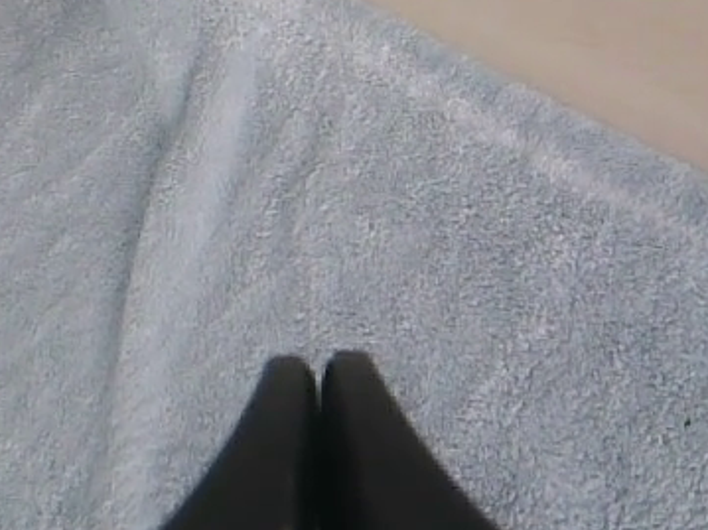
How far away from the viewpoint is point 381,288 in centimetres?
33.5

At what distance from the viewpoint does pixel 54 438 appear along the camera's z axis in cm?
37.1

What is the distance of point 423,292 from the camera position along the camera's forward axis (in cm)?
32.8

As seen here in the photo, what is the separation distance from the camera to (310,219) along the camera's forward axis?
359 millimetres

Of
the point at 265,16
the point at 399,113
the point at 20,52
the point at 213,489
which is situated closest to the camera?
the point at 213,489

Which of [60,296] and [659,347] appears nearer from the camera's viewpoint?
[659,347]

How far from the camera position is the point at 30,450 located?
0.373 metres

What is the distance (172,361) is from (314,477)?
0.882ft

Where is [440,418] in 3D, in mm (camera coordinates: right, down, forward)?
(27, 48, 312)

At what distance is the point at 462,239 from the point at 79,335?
0.159 metres

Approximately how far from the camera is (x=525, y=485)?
29.3 centimetres

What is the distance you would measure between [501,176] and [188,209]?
12.9 cm

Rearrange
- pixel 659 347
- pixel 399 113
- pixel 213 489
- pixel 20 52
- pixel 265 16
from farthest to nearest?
pixel 20 52 → pixel 265 16 → pixel 399 113 → pixel 659 347 → pixel 213 489

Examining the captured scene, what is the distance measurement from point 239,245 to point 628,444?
0.521ft

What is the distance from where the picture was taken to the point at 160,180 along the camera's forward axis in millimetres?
398

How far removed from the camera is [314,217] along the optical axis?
1.176ft

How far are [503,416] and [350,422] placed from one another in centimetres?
21.1

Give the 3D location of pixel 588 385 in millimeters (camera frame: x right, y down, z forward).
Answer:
(69, 35, 294)

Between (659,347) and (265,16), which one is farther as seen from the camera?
(265,16)

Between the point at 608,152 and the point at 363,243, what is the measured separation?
89 millimetres

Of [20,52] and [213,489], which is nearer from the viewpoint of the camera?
[213,489]

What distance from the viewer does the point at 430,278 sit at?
328 millimetres

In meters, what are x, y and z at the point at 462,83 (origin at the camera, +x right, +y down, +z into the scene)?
(0.040, -0.067, 0.354)
